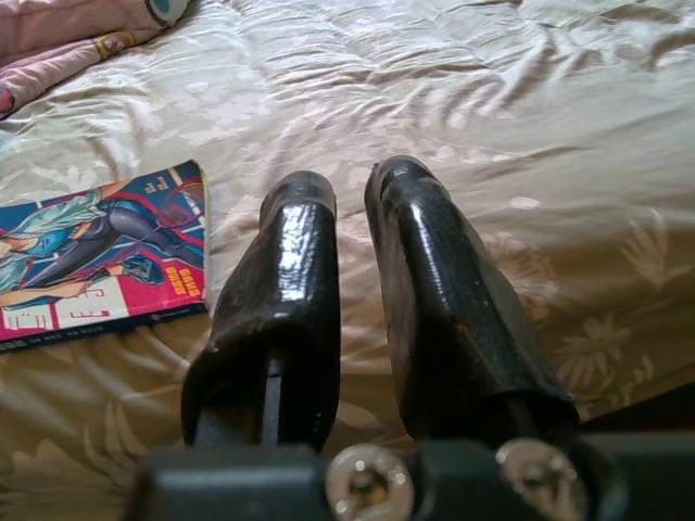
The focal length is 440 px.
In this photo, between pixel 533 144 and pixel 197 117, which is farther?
pixel 197 117

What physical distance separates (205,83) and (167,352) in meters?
0.399

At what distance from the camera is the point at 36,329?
0.945 ft

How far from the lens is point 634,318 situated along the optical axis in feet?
1.149

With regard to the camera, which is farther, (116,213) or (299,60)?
(299,60)

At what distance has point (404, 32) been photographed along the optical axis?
63.7 cm

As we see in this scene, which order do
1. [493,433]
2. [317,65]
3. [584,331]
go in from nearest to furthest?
[493,433]
[584,331]
[317,65]

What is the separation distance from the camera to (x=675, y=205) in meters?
0.345

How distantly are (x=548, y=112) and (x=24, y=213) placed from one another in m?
0.508

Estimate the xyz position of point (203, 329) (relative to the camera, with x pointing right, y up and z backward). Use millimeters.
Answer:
(-96, -50, -297)

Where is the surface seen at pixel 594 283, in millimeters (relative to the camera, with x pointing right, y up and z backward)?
(192, -20, -327)

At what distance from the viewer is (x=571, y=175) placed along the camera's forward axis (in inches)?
14.59

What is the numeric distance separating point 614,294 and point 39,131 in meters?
0.603

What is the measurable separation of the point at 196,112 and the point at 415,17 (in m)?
0.392

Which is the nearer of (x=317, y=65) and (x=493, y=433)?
(x=493, y=433)

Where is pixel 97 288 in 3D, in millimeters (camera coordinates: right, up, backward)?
(-177, -22, -311)

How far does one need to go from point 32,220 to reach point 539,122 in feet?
1.576

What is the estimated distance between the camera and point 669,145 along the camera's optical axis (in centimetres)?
38.9

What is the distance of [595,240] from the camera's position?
0.331 m

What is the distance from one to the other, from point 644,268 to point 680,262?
0.032 metres

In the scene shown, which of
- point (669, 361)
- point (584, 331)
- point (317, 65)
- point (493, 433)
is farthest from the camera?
point (317, 65)

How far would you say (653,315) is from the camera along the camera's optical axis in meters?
0.354

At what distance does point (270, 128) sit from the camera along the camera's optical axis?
0.466 m
